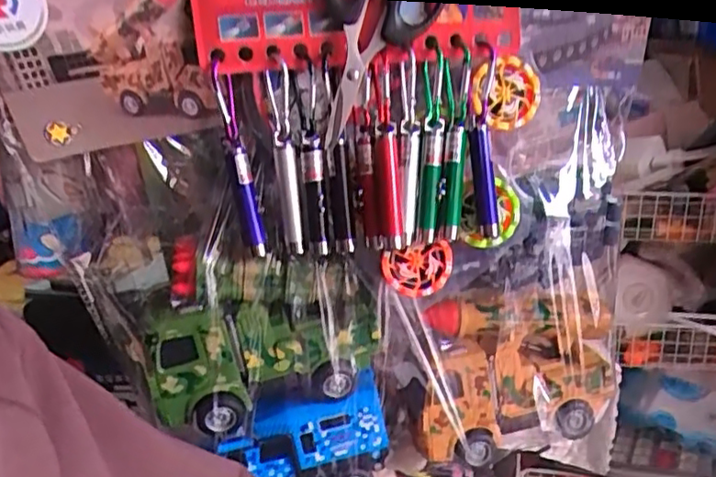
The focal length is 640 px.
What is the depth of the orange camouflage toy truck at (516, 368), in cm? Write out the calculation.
Endpoints: (425, 393), (617, 393)
Physical span ≈ 14.1 cm
Span in pixels = 617 − 425 = 192 px
Depth = focal length × physical span ÷ span in pixels = 640 × 14.1 ÷ 192 = 47.0 cm
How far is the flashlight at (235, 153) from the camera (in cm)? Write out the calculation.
Endpoints: (214, 49), (259, 257)
Physical span ≈ 11.8 cm
Span in pixels = √((259 − 214)² + (257 − 49)²) = 213 px
Depth = focal length × physical span ÷ span in pixels = 640 × 11.8 ÷ 213 = 35.5 cm
